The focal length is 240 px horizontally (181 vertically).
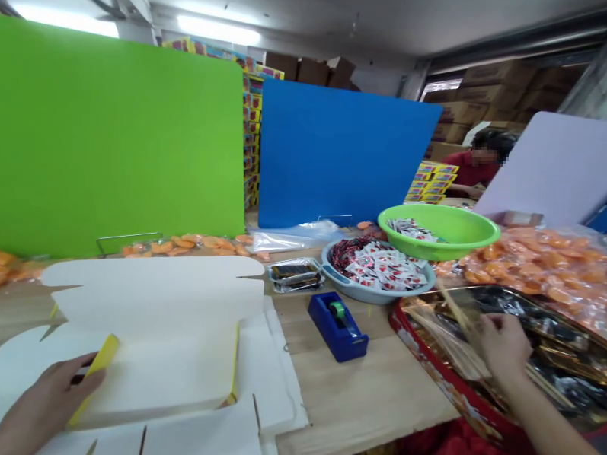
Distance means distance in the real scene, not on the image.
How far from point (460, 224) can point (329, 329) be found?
1.888 ft

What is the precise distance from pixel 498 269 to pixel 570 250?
11.16 inches

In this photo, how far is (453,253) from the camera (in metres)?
0.639

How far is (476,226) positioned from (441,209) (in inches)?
4.55

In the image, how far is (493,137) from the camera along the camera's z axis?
166.1 centimetres

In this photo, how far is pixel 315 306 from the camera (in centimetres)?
50.8

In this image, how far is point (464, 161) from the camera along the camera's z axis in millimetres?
1874

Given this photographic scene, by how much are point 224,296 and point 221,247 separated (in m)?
0.369

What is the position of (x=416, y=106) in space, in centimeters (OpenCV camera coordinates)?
(36.7, -52.1, 78.0)

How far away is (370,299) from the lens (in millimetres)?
577

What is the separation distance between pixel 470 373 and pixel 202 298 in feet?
1.617

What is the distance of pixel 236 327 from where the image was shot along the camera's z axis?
15.98 inches

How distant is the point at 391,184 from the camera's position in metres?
0.944

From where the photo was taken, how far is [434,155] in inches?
130.08

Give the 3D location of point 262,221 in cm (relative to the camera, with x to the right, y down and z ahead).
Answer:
(-15.3, -2.6, 89.1)

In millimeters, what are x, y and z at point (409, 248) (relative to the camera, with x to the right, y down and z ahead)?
(293, 80, 656)

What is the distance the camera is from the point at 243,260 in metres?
0.359

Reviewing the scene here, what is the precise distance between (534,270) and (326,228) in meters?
0.658
